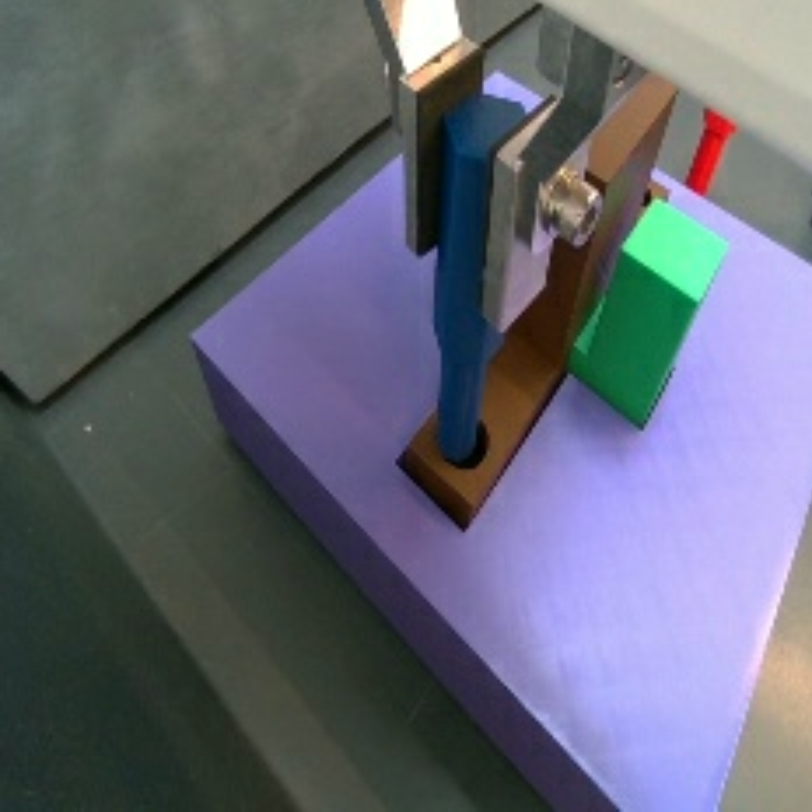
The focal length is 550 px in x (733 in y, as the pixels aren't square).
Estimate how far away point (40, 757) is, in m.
0.120
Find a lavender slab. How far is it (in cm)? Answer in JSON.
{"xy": [603, 617], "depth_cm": 18.6}
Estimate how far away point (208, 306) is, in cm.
31.8
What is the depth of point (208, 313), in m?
0.315
